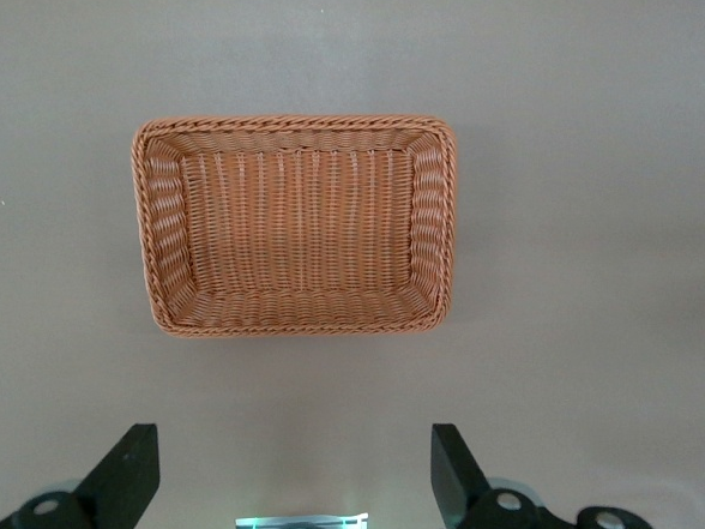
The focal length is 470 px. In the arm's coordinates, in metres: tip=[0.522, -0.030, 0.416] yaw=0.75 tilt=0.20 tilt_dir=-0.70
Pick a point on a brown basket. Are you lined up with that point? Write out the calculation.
Brown basket: at (288, 223)
Where the gripper would land: (307, 214)
Gap right in the picture: about -0.024 m
Gap up in the picture: about -0.011 m
Picture right, in the arm's axes = (cos(yaw), sin(yaw)) = (cos(0.75), sin(0.75)) = (0.732, 0.682)
Picture up, in the arm's axes = (-sin(yaw), cos(yaw)) = (-0.682, 0.732)
Move = gap right * picture right + gap up * picture up = -0.024 * (0.732, 0.682) + (-0.011) * (-0.682, 0.732) = (-0.010, -0.024) m
Target = tip + move = (0.522, -0.030) + (-0.010, -0.024) = (0.512, -0.054) m
Length of the move = sqrt((-0.010)^2 + (-0.024)^2) = 0.026 m
Lined up (within 0.02 m)? 0.026 >= 0.02, so no
